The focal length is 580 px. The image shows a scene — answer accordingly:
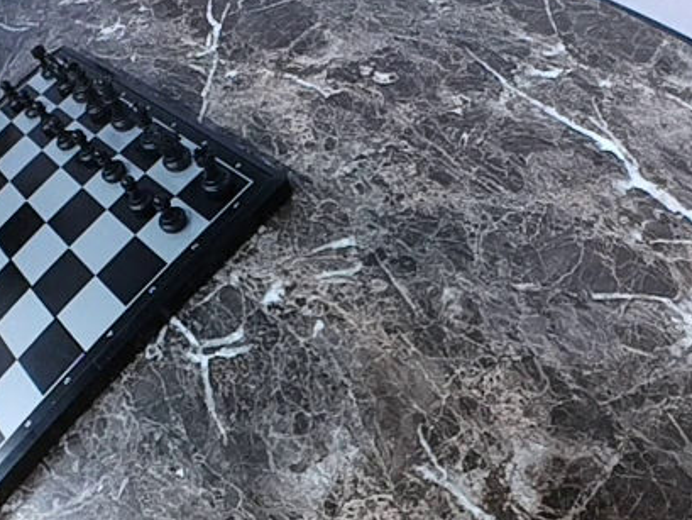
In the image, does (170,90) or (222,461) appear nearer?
(222,461)

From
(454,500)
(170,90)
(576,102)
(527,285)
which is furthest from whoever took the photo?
(170,90)

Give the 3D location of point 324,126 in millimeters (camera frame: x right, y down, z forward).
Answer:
(-13, -82, 350)

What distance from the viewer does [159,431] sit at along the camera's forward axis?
10.39 inches

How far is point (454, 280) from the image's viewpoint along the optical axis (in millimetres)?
282

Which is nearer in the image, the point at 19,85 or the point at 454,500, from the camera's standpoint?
the point at 454,500

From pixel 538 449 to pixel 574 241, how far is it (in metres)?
0.11

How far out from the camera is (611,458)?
22.5 centimetres

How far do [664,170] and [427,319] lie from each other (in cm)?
16.6

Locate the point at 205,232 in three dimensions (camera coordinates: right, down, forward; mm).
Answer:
(-74, -14, 301)

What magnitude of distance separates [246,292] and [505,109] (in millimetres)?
187

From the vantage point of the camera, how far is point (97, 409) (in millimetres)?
274

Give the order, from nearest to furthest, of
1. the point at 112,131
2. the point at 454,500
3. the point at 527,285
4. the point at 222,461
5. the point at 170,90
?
the point at 454,500 → the point at 222,461 → the point at 527,285 → the point at 112,131 → the point at 170,90

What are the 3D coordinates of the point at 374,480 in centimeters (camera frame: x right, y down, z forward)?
(1.3, 9.5, 23.8)

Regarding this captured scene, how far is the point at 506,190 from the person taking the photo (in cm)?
30.5

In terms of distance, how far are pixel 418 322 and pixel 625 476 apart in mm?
120

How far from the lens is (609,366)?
0.807 ft

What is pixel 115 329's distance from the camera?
0.28 meters

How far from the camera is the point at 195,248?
29.7 centimetres

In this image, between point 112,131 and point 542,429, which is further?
point 112,131

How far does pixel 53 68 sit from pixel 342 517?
390 millimetres

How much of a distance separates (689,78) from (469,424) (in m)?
0.27

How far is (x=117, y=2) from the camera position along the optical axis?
48.4 centimetres
